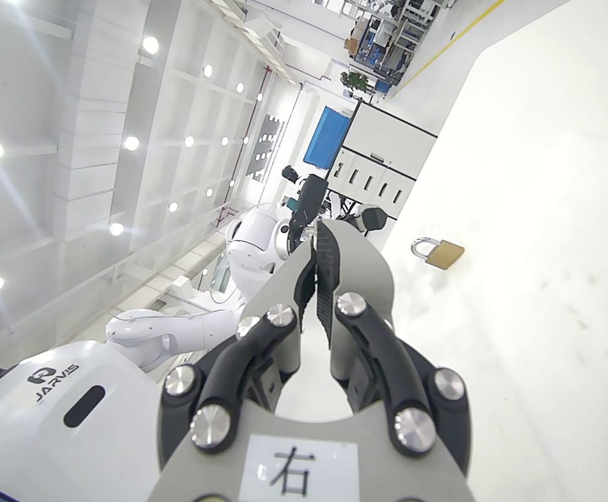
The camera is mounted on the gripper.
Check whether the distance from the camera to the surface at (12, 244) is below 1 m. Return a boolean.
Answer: False
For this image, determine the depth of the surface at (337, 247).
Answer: Roughly 0.11 m.
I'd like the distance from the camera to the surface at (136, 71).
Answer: Roughly 3.33 m.
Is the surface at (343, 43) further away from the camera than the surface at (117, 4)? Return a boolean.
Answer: True
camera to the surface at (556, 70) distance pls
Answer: Roughly 0.29 m.
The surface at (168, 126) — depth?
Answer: Roughly 4.24 m.
